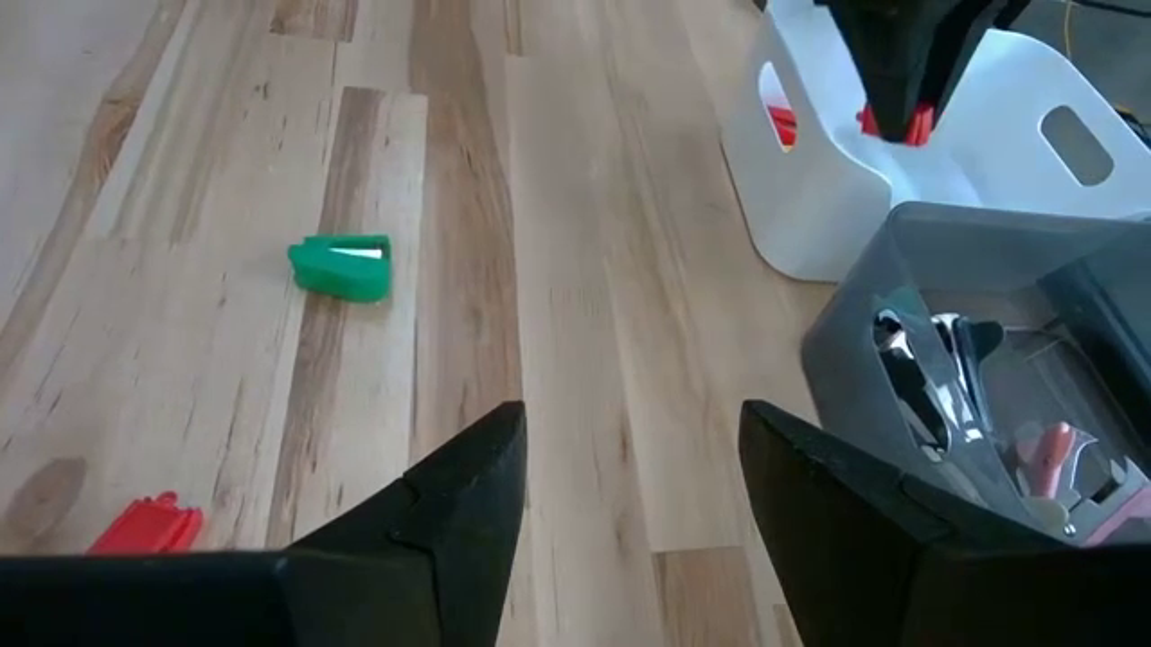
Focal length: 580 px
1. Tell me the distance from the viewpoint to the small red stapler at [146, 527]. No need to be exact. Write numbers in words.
one hundred sixty-nine millimetres
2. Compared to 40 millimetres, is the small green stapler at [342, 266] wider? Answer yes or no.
no
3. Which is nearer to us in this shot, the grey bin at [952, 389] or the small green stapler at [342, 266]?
the grey bin
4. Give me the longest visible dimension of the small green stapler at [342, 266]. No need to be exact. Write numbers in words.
thirty-eight millimetres
